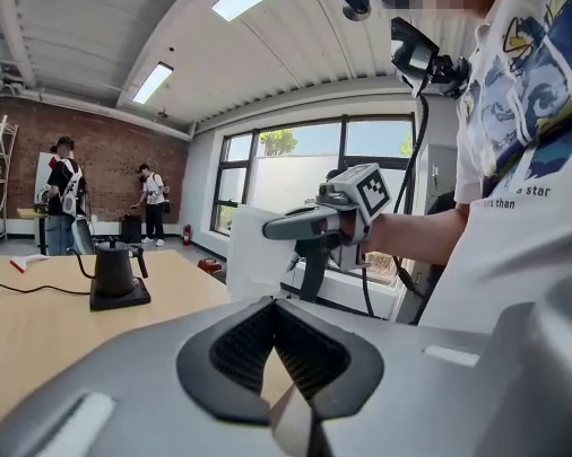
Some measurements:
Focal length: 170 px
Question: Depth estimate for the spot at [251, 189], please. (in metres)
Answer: 3.049m or so.

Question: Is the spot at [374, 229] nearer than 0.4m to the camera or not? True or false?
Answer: True

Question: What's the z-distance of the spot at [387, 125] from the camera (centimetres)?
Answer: I'd estimate 190.3cm.

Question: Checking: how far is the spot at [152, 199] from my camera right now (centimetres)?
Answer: Maybe 281.0cm.

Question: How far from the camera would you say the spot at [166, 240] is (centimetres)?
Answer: Its depth is about 339.3cm.

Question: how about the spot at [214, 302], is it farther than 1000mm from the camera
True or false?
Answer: False

